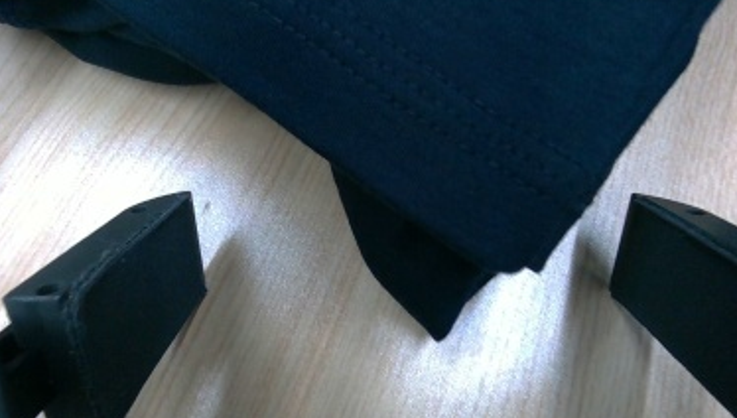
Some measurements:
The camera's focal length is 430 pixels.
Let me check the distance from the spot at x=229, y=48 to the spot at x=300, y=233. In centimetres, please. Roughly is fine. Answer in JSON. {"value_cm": 5}
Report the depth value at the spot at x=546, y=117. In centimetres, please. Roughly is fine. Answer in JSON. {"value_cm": 6}
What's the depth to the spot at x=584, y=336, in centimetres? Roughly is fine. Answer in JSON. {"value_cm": 10}
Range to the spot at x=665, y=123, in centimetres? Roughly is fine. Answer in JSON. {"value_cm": 11}
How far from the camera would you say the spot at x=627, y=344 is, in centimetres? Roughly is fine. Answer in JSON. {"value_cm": 10}
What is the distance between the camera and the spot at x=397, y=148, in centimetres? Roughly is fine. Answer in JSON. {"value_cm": 6}
